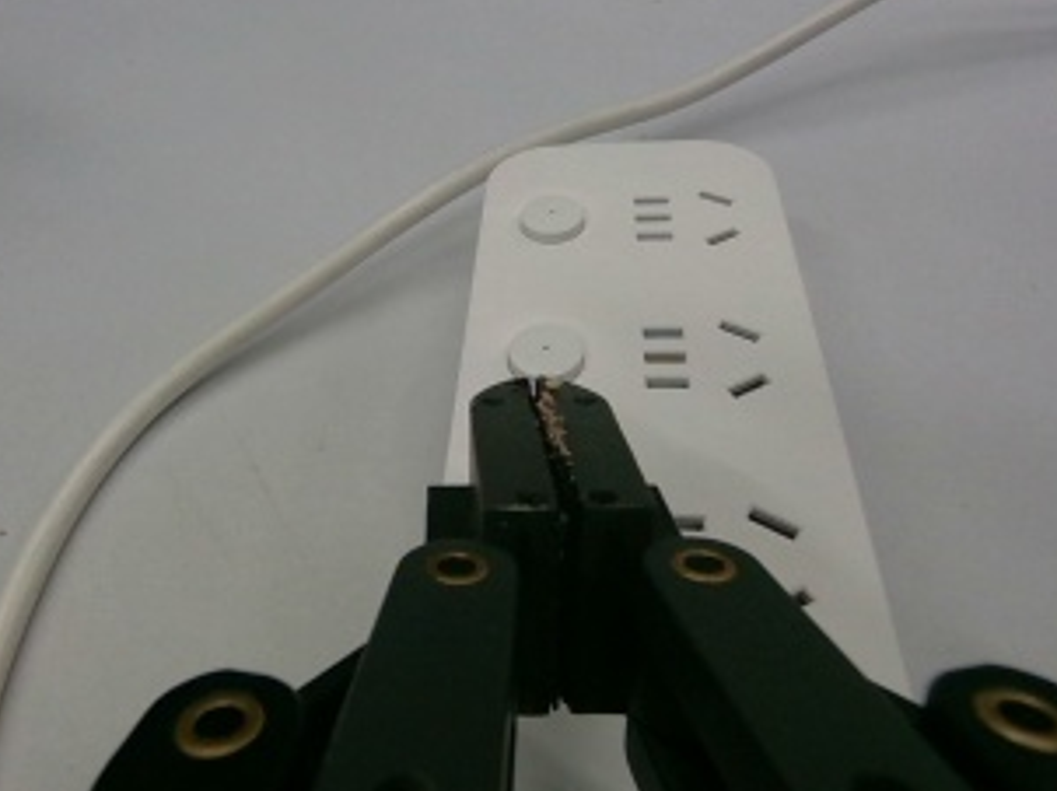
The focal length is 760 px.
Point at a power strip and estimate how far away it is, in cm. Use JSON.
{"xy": [638, 292], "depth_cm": 15.2}
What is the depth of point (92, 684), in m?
0.14
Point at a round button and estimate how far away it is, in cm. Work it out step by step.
Pixel: (544, 351)
Edges: (509, 353), (582, 353)
Size in pixels = 582 - 509 = 73 px
Actual size ≈ 1.4 cm
Depth = focal length × actual size / size in pixels = 760 × 1.4 / 73 = 14.6 cm
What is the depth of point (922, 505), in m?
0.15
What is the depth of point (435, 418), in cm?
17.6
